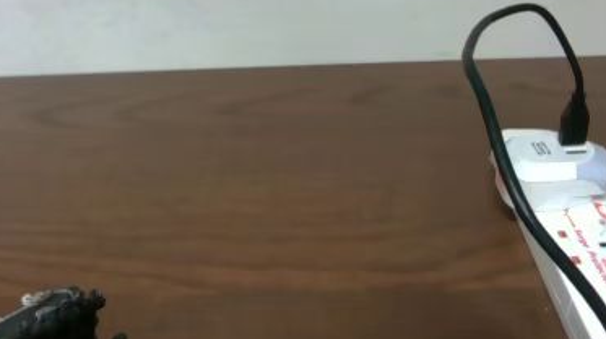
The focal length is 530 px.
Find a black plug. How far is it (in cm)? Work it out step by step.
Position in the image: (574, 124)
Endpoints: (574, 93), (574, 145)
Span in the image = 145 − 93 = 52 px
Real span ≈ 3.4 cm
Distance = focal length × real span / span in the image = 530 × 3.4 / 52 = 34.7 cm
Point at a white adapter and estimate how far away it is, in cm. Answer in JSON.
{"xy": [564, 172], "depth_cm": 32.3}
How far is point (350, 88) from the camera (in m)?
0.566
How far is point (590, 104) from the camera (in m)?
0.509
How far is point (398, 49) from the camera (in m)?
0.609
